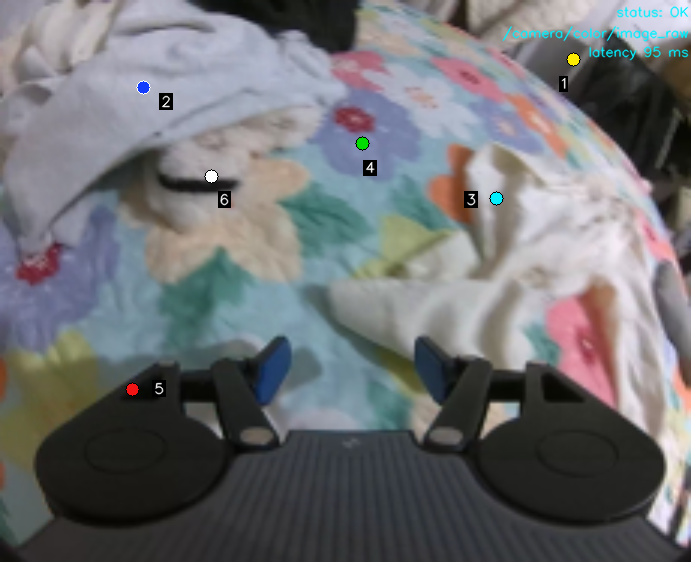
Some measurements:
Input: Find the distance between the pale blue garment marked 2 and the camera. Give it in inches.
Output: approximately 5.6 in
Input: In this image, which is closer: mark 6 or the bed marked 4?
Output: mark 6
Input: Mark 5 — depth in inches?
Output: approximately 2.8 in
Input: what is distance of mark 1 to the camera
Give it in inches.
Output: approximately 40.8 in
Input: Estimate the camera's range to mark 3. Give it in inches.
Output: approximately 12.1 in
